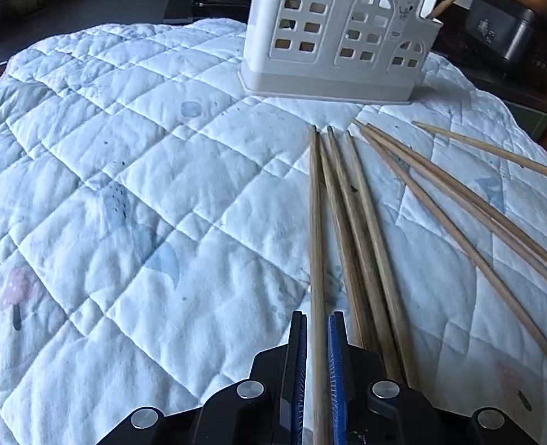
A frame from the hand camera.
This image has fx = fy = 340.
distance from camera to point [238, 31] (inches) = 17
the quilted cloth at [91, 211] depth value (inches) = 7
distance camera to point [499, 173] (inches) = 12
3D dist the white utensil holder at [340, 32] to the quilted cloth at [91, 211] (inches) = 10
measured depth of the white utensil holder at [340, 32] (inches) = 11
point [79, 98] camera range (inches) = 11
